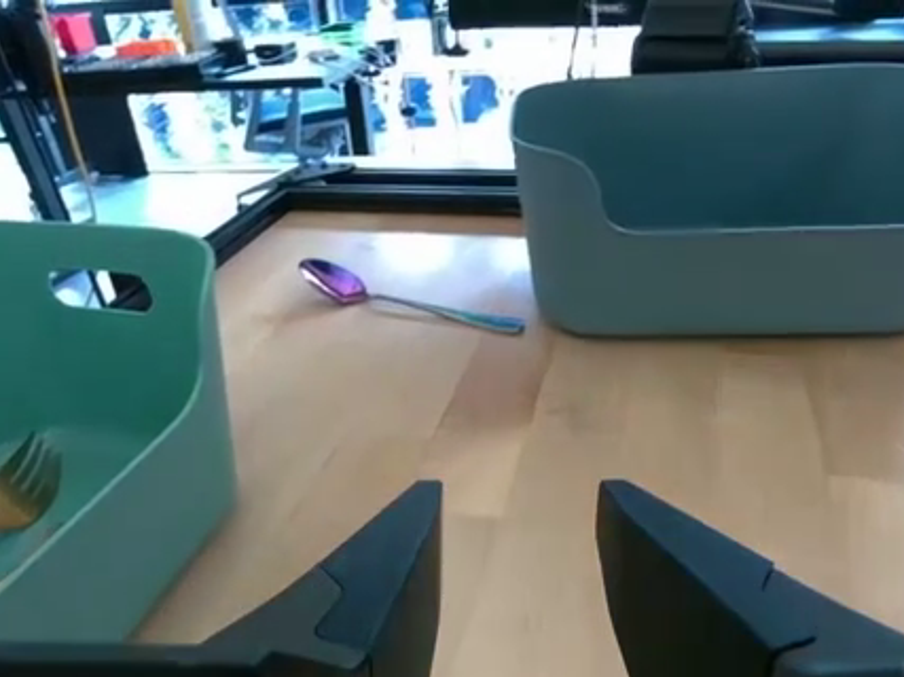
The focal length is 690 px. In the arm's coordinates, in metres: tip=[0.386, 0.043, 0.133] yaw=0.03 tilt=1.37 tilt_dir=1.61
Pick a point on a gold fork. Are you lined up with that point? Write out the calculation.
Gold fork: at (22, 485)
Going straight down, the gripper lands: below the image
Error right in the image ≈ -0.224 m
Error up in the image ≈ 0.168 m
Image right, in the arm's axes = (cos(yaw), sin(yaw)) = (cos(0.03), sin(0.03)) = (1.000, 0.030)
Image up, in the arm's axes = (-sin(yaw), cos(yaw)) = (-0.030, 1.000)
Move = error right · image right + error up · image up = -0.224 · (1.000, 0.030) + 0.168 · (-0.030, 1.000) = (-0.229, 0.161) m
New position = tip + move = (0.386, 0.043) + (-0.229, 0.161) = (0.157, 0.204) m
Length of the move = √((-0.229)² + 0.161²) = 0.280 m
Lined up (within 0.02 m)? 0.280 ≥ 0.02, so no
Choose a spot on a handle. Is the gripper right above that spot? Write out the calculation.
Handle: at (498, 324)
Going straight down, the gripper lands: below the image
Error right in the image ≈ 0.010 m
Error up in the image ≈ 0.318 m
Image right, in the arm's axes = (cos(yaw), sin(yaw)) = (cos(0.03), sin(0.03)) = (1.000, 0.030)
Image up, in the arm's axes = (-sin(yaw), cos(yaw)) = (-0.030, 1.000)
Move = error right · image right + error up · image up = 0.010 · (1.000, 0.030) + 0.318 · (-0.030, 1.000) = (0.000, 0.318) m
New position = tip + move = (0.386, 0.043) + (0.000, 0.318) = (0.386, 0.361) m
Length of the move = √(0.000² + 0.318²) = 0.318 m
Lined up (within 0.02 m)? 0.318 ≥ 0.02, so no
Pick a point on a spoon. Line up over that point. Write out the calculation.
Spoon: at (329, 276)
Going straight down, the gripper lands: below the image
Error right in the image ≈ -0.109 m
Error up in the image ≈ 0.385 m
Image right, in the arm's axes = (cos(yaw), sin(yaw)) = (cos(0.03), sin(0.03)) = (1.000, 0.030)
Image up, in the arm's axes = (-sin(yaw), cos(yaw)) = (-0.030, 1.000)
Move = error right · image right + error up · image up = -0.109 · (1.000, 0.030) + 0.385 · (-0.030, 1.000) = (-0.121, 0.382) m
New position = tip + move = (0.386, 0.043) + (-0.121, 0.382) = (0.265, 0.425) m
Length of the move = √((-0.121)² + 0.382²) = 0.401 m
Lined up before moving (within 0.02 m)? 0.401 ≥ 0.02, so no
